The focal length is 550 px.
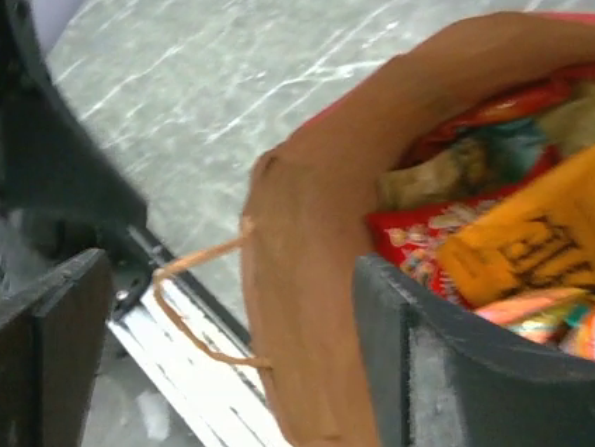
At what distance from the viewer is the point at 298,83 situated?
1.872 feet

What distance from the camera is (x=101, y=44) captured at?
688 millimetres

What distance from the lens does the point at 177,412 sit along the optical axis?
0.56 meters

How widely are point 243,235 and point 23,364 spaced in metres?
0.20

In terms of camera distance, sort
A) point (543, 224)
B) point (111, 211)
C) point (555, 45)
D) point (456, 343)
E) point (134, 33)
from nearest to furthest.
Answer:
point (456, 343) < point (111, 211) < point (555, 45) < point (543, 224) < point (134, 33)

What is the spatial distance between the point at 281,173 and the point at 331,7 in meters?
0.33

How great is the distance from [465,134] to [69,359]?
13.85 inches

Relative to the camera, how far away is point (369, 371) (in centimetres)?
13.0

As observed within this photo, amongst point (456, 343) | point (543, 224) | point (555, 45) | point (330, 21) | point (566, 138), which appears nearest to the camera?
point (456, 343)

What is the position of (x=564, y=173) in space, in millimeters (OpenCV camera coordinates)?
(154, -29, 330)

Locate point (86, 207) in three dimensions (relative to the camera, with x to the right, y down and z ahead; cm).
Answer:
(-10.0, -0.8, 25.3)

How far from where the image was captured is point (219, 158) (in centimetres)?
59.1

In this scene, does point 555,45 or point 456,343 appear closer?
point 456,343

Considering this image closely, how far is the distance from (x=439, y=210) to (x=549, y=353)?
0.30 m

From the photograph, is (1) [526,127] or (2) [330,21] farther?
(2) [330,21]

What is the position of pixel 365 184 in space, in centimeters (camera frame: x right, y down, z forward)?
(4.6, -2.7, 38.6)

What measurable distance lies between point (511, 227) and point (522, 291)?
0.06m

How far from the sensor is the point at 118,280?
59.6 centimetres

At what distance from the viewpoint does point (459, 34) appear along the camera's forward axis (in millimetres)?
258

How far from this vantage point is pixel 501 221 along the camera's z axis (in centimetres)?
34.4

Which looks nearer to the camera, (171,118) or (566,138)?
(566,138)

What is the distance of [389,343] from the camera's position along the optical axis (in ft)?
0.37

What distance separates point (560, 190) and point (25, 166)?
295 mm
